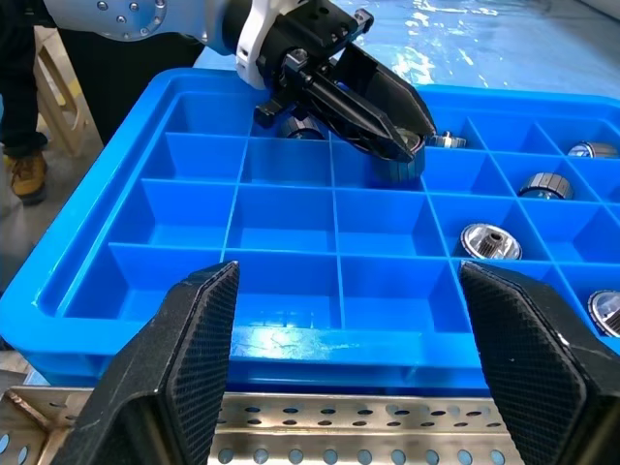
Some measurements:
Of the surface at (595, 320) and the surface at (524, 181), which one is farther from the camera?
the surface at (524, 181)

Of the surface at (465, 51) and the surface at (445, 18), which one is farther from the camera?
the surface at (445, 18)

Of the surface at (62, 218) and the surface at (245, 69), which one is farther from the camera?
the surface at (245, 69)

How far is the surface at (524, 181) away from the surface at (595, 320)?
11.2 cm

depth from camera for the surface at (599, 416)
5.8 cm

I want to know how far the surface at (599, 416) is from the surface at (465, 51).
56.6 cm

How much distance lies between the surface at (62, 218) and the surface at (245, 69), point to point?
12.4 cm

